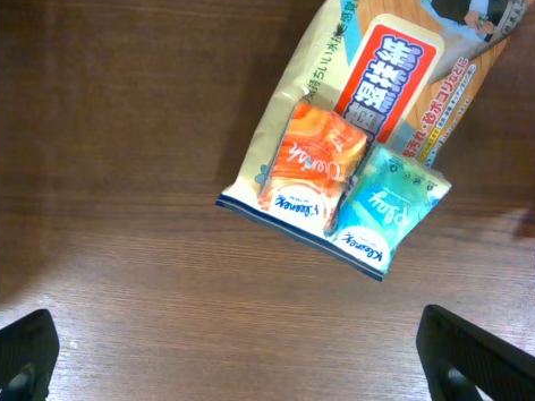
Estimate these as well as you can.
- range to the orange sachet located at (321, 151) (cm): 24.1
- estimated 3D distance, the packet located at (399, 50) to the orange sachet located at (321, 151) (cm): 8.5
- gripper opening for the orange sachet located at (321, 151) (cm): 5.0
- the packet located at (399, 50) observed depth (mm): 241
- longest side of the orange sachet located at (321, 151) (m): 0.077
